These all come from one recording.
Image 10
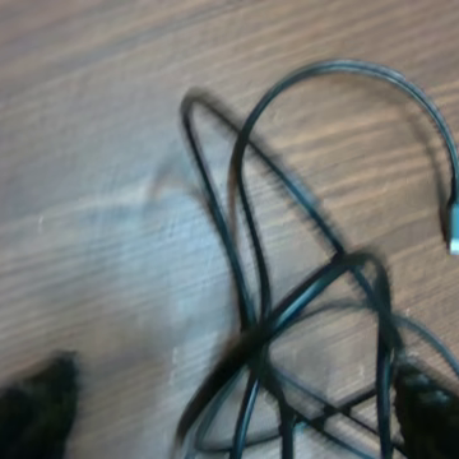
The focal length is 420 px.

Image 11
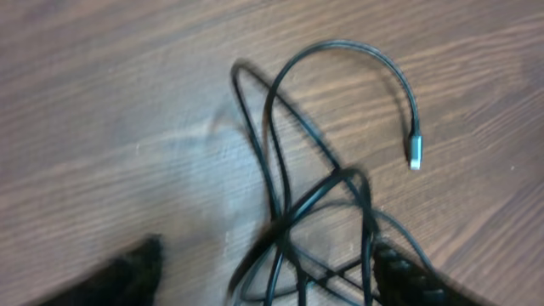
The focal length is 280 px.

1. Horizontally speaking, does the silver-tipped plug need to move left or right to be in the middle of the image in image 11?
Left.
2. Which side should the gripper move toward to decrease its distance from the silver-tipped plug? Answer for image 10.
Right.
